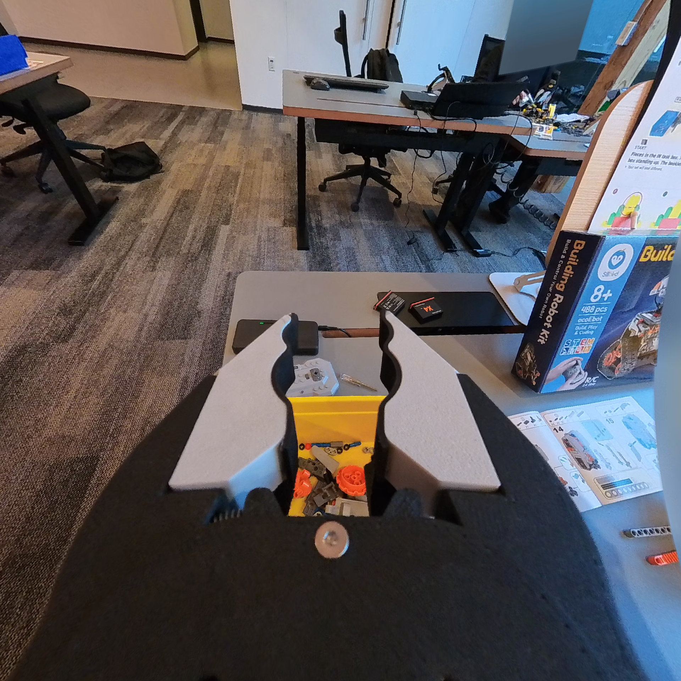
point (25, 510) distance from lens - 85.9 cm
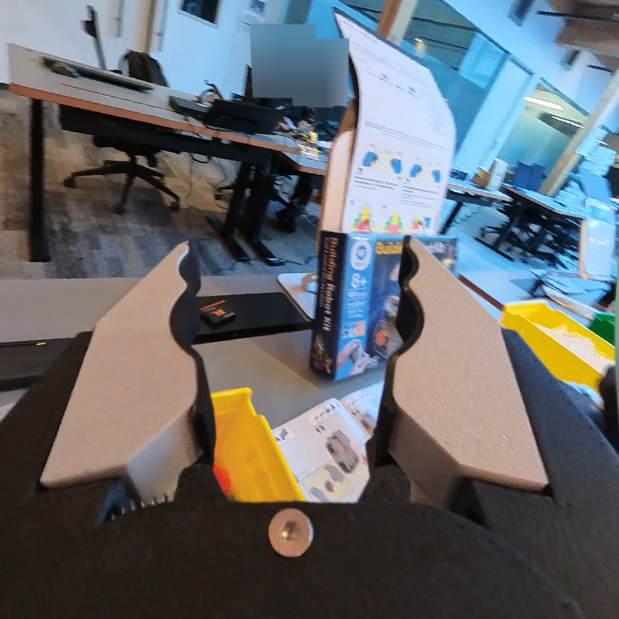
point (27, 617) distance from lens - 4.6 cm
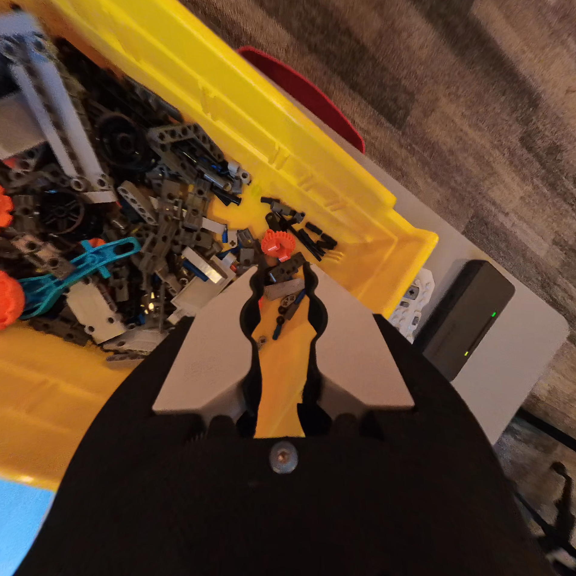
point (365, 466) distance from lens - 4.9 cm
